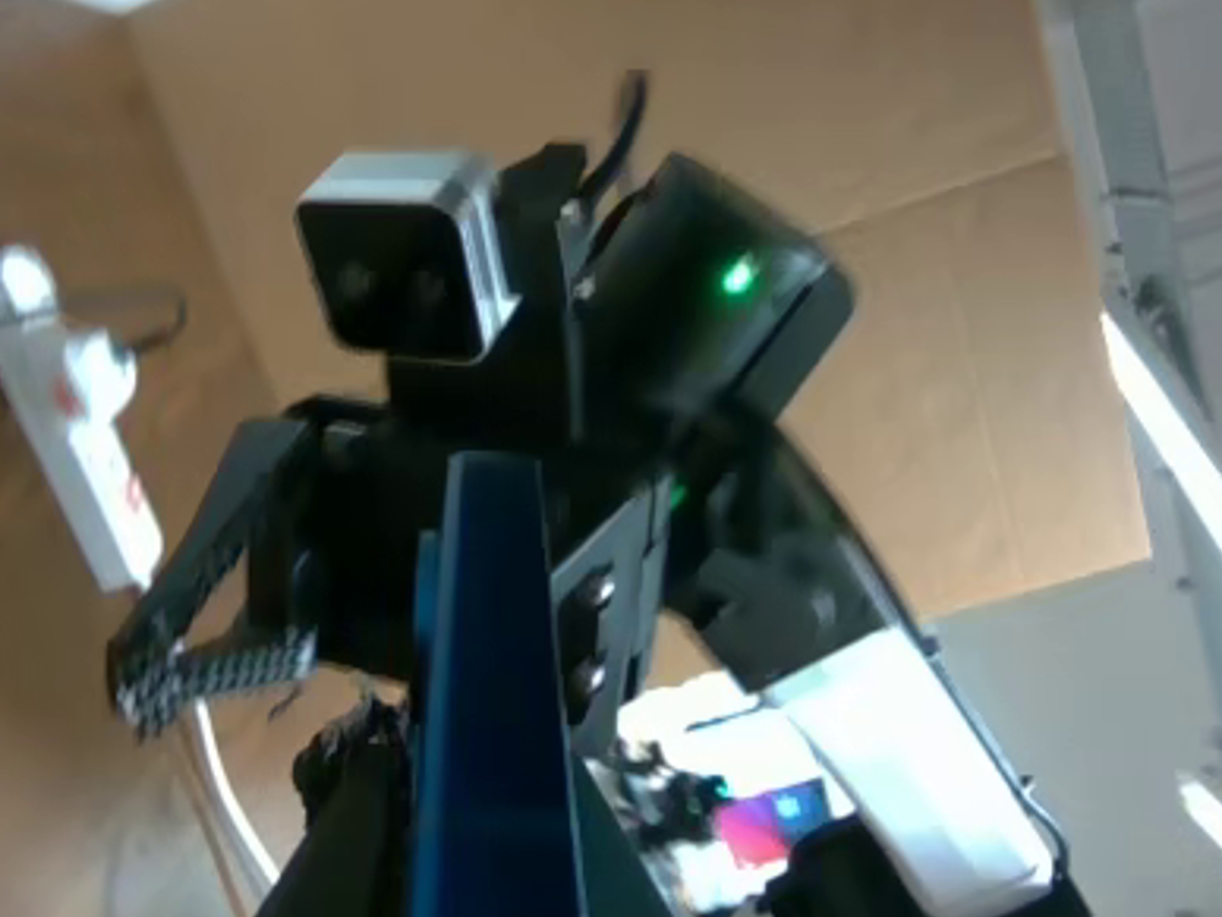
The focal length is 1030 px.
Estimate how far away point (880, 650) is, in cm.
34.9
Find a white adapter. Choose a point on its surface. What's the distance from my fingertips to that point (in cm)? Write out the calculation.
Where the fingertips would meet: pixel (466, 798), depth ≈ 9.5 cm
White adapter: pixel (67, 373), depth ≈ 57.1 cm
Forward = object depth − fingertip depth = 57.1 − 9.5 = 47.6 cm
Right of the fingertips ≈ -22.8 cm
Down from the fingertips ≈ -6.9 cm
Total distance = √(forward² + right² + down²) = √(47.6² + (-22.8)² + (-6.9)²) = 53.2 cm
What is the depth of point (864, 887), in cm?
47.0
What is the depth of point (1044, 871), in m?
0.416
